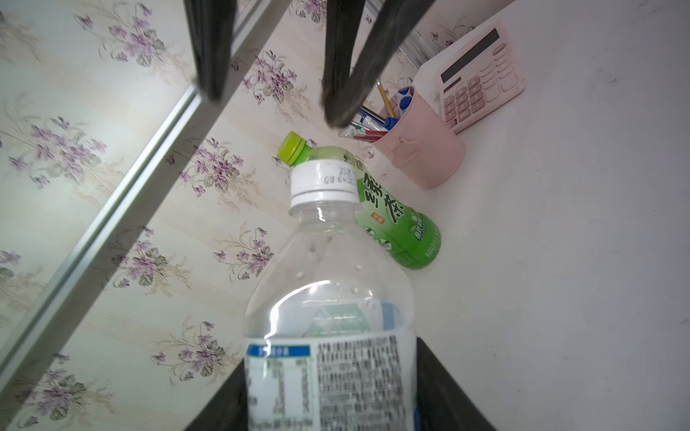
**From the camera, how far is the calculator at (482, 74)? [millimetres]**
374 millimetres

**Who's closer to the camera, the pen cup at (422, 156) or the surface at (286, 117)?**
the pen cup at (422, 156)

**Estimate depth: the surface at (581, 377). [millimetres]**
159 millimetres

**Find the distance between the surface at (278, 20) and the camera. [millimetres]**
557 millimetres

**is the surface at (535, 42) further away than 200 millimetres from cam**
yep

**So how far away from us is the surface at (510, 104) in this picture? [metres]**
0.325 metres

